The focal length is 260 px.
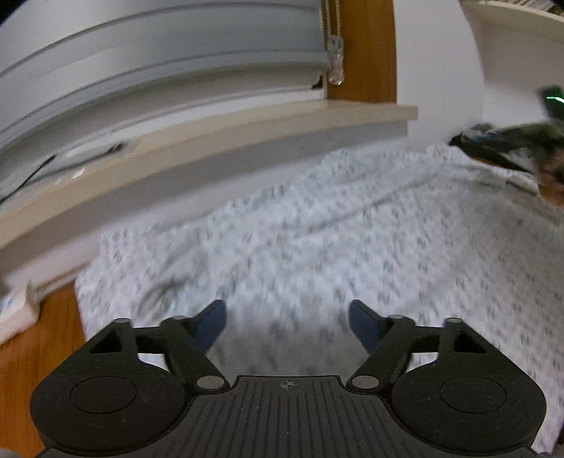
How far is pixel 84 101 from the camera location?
22.6cm

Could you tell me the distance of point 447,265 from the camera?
22.1 centimetres

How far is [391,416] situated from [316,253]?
0.656 ft

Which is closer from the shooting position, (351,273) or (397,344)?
(397,344)

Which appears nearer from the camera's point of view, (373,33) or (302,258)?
(302,258)

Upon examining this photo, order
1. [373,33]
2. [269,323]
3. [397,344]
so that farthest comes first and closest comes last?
[373,33] > [269,323] > [397,344]

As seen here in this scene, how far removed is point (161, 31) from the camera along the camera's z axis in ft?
0.784

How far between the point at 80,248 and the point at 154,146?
0.543 ft

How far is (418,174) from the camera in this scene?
14.19 inches

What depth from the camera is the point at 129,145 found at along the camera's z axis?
0.254 meters

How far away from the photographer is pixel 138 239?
260mm

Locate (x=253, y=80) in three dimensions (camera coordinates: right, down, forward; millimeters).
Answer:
(-55, -261, 369)

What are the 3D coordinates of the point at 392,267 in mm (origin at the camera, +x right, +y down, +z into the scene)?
(94, 22, 225)

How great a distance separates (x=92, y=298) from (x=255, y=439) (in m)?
0.232

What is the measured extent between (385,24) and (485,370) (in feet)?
1.617

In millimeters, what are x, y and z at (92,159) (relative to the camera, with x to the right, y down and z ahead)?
(-224, -96, 233)

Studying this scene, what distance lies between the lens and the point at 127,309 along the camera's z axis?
7.33 inches

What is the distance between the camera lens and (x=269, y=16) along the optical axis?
0.299 metres

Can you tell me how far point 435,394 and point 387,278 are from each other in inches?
6.76

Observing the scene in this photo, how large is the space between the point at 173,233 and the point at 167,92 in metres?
0.214

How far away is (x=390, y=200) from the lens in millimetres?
302

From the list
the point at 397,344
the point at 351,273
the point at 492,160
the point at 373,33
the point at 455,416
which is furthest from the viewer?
the point at 492,160

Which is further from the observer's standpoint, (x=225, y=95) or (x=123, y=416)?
(x=225, y=95)
